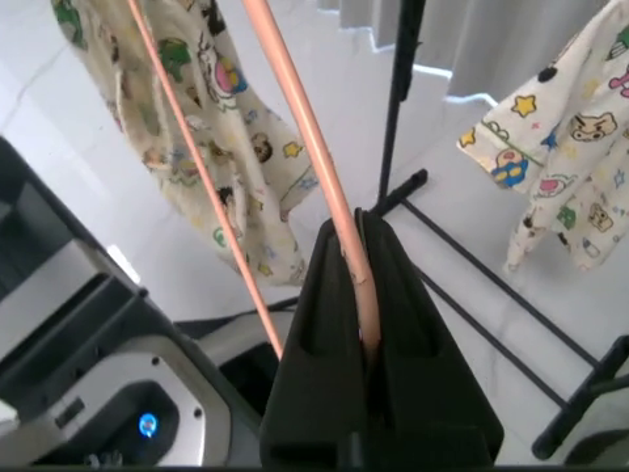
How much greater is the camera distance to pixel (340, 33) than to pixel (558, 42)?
~0.503 m
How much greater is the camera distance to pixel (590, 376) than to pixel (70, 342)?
~0.628 m
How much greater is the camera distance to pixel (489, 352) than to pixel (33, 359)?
~0.692 m
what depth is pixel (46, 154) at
~1.391 m
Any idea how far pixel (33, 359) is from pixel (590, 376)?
~1.158 m
